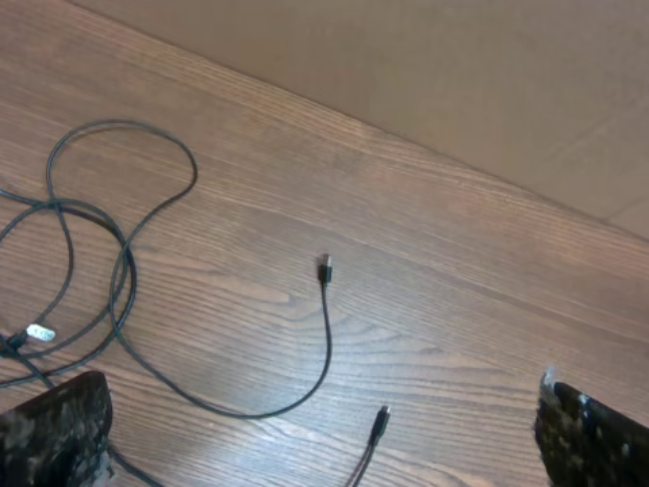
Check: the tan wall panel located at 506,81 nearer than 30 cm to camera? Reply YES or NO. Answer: NO
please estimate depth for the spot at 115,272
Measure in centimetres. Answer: 44.5 cm
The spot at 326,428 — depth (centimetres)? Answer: 44.5 cm
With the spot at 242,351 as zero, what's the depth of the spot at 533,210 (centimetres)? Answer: 15.4 cm
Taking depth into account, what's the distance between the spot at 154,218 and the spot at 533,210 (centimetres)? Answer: 49.1 cm
